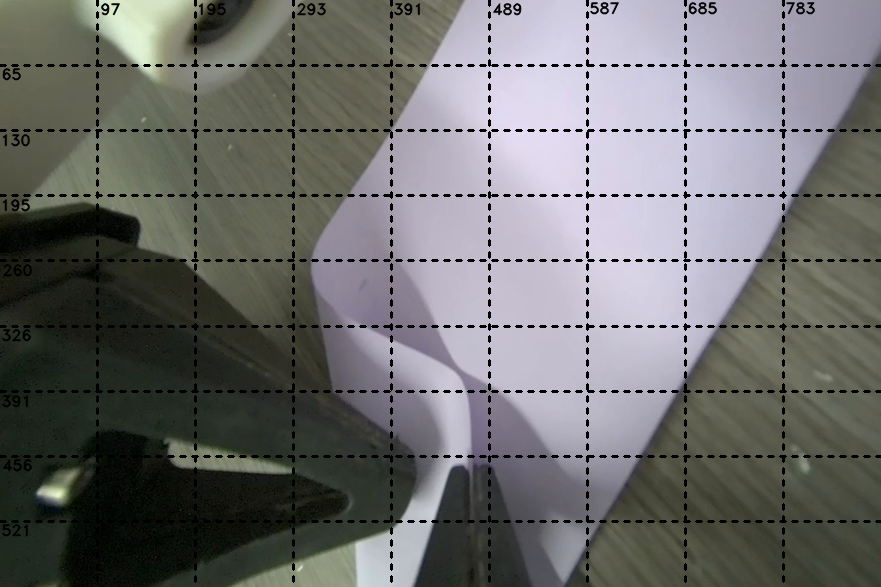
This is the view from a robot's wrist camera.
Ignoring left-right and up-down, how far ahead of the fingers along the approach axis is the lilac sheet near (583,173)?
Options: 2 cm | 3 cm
3 cm

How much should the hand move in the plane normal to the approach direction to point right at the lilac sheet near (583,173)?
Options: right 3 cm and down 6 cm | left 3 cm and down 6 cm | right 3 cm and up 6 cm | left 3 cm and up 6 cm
right 3 cm and up 6 cm

